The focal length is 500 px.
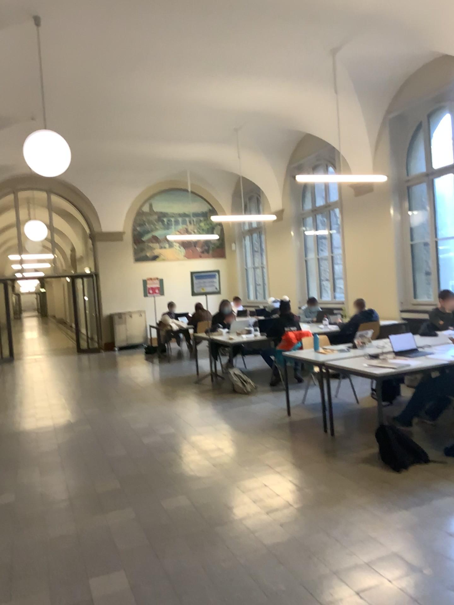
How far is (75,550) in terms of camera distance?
3000 millimetres

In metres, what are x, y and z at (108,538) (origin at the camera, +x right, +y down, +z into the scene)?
(-0.73, 1.51, 3.11)

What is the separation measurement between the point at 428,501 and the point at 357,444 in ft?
3.82

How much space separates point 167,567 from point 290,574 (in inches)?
26.6

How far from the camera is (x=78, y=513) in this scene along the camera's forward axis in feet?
11.5

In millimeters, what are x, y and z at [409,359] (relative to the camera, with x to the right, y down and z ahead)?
(1651, 571, 4516)

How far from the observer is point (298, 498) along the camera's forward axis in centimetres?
348

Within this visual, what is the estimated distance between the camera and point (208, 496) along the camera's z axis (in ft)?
11.8

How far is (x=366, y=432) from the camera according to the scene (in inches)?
188

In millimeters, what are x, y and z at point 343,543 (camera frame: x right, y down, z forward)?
(671, 1423, 2877)

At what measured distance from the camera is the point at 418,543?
2812 millimetres

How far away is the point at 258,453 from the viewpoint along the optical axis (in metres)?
4.37

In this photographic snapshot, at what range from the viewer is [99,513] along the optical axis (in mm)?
3479

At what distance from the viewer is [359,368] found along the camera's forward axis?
441 cm
